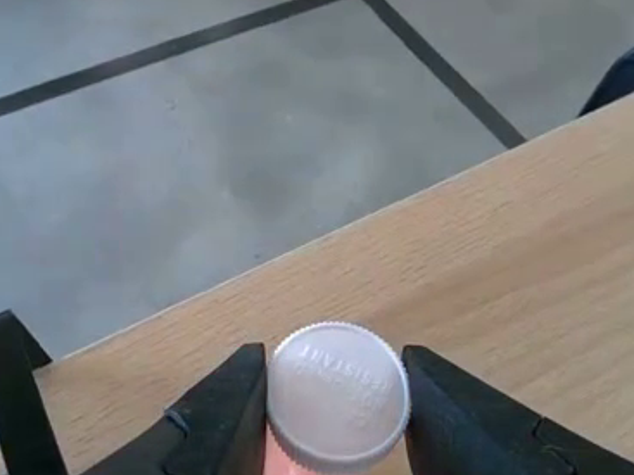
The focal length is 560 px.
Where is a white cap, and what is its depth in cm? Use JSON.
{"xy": [341, 399], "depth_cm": 9.6}
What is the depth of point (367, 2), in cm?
182.5
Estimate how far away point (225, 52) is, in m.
1.680
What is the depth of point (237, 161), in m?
1.464
